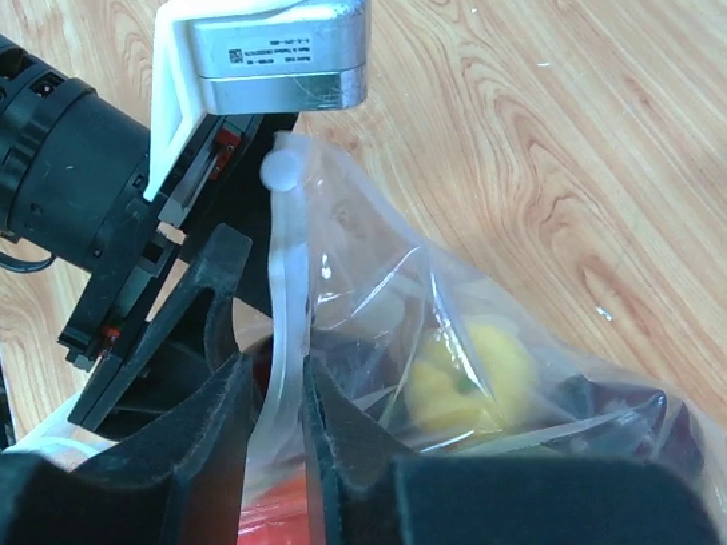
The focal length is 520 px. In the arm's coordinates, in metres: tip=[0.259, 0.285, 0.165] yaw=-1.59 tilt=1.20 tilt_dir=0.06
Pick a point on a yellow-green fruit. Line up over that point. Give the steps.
Yellow-green fruit: pixel (464, 413)
Spot straight below the gripper: (340, 422)
Error right in the image ~ 0.064 m
Error up in the image ~ -0.001 m
Image right, in the arm's axes = (cos(yaw), sin(yaw)) = (cos(-1.59), sin(-1.59)) = (-0.019, -1.000)
Image up, in the arm's axes = (-sin(yaw), cos(yaw)) = (1.000, -0.019)
Move = error right * image right + error up * image up = 0.064 * (-0.019, -1.000) + (-0.001) * (1.000, -0.019) = (-0.002, -0.064) m
Target = tip + move = (0.259, 0.285) + (-0.002, -0.064) = (0.257, 0.221) m
Distance to move = sqrt((-0.002)**2 + (-0.064)**2) = 0.064 m
Lined up to begin with (within 0.02 m)? 0.064 >= 0.02, so no
